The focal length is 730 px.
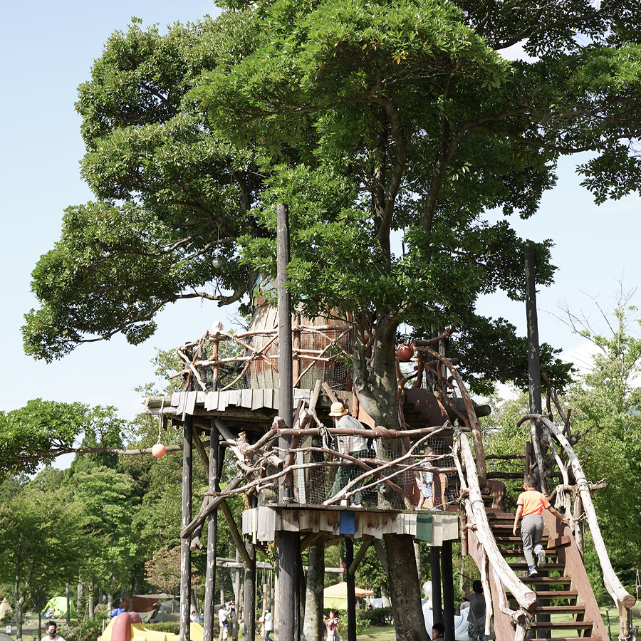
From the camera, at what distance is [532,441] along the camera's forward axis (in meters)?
11.1

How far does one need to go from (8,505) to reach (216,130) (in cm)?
2563

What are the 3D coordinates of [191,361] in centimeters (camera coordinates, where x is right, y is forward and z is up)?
(-266, 1505, -85)

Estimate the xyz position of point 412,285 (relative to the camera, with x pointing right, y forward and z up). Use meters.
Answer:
(1.36, 10.72, 0.52)

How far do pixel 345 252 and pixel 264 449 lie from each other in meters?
3.17

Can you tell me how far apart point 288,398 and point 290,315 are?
1.33 metres

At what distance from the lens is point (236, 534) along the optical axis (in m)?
15.4

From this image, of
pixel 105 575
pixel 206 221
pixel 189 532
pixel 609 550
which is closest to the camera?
pixel 189 532

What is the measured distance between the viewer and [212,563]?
1399 centimetres

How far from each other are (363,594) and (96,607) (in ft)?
79.9

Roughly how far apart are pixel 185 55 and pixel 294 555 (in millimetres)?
13203

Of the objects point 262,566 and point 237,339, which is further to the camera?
point 262,566

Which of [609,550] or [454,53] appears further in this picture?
[609,550]

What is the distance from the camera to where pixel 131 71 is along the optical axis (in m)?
18.7

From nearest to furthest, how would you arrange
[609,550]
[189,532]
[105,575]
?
[189,532]
[609,550]
[105,575]

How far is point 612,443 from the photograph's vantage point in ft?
63.0

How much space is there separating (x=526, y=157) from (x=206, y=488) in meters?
20.6

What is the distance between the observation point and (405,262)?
36.1ft

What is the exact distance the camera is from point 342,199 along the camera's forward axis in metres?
11.8

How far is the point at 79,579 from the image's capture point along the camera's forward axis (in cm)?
4150

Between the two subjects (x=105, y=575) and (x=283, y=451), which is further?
(x=105, y=575)

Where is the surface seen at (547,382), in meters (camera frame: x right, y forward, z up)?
(4.22, 13.55, -1.15)

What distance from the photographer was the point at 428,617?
2269 centimetres
